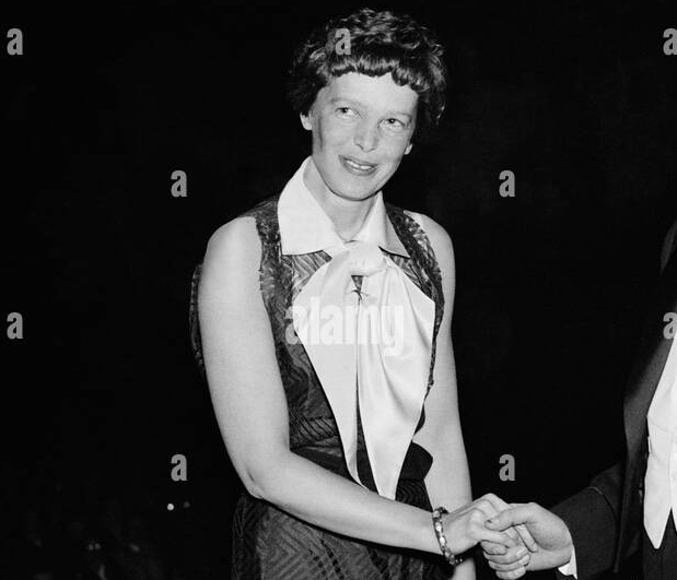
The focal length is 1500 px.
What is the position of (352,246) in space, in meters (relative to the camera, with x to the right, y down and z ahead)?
(0.03, -0.09, 3.17)

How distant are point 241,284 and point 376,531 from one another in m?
0.56

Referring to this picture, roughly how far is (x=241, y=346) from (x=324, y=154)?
480 mm

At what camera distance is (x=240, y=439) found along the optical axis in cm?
298

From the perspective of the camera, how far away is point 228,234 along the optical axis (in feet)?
10.0

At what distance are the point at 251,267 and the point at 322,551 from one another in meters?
0.59

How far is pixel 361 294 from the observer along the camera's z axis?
10.3 feet

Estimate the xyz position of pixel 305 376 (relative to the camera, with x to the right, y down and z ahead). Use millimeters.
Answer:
(-66, 174, 3007)

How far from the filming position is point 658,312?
310 centimetres

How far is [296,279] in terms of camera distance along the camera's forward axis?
3.05 m

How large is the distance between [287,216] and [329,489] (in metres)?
0.59

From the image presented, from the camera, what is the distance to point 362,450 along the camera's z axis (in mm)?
3075

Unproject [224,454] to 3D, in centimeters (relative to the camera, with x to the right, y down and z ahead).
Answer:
(-28, 41, 374)

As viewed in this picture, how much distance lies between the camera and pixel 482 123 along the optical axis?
3.75 metres

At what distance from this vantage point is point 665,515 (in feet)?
9.50

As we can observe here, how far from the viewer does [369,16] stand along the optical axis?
3237mm

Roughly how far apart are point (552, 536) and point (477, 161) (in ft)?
3.45

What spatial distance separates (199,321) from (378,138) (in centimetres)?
53
